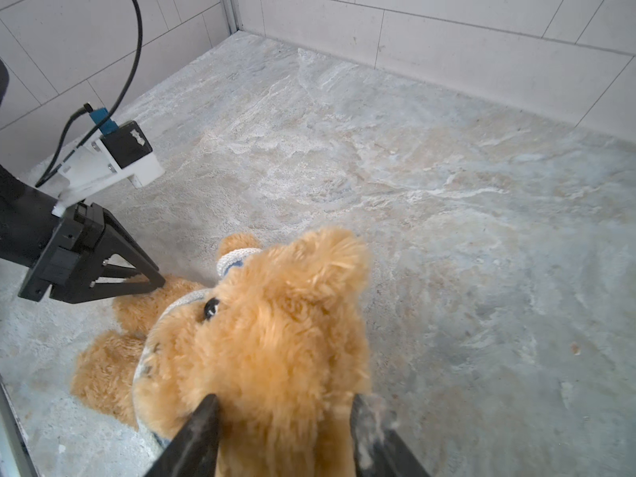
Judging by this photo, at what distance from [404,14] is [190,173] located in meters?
0.430

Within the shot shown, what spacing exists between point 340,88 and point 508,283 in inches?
15.61

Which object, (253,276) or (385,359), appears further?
(385,359)

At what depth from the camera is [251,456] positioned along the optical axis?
0.080 meters

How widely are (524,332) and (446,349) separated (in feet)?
0.250

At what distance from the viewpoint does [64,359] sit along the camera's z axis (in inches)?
10.19

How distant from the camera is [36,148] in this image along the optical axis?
1.557ft

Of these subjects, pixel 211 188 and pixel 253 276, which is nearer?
pixel 253 276

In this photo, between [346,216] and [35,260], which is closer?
[35,260]

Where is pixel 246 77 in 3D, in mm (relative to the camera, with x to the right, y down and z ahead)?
(-152, -309, 557)

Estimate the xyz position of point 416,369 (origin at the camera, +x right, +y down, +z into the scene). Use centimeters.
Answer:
(9.1, 11.6, 26.2)

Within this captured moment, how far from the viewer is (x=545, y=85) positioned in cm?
45.3

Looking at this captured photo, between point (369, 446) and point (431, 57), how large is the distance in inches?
22.79

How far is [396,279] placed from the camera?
312 mm

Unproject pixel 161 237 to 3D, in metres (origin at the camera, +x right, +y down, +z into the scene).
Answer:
(-0.219, -0.001, 0.345)

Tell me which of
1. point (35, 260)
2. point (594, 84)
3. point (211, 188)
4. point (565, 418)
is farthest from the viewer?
point (594, 84)

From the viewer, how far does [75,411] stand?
232mm

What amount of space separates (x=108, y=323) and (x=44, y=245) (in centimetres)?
13.5

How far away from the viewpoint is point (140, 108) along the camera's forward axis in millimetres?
515

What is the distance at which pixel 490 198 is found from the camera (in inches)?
14.62

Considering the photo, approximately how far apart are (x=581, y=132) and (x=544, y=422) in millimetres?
371

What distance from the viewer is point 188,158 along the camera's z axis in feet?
1.412

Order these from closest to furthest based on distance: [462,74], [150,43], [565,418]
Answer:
[565,418] < [462,74] < [150,43]
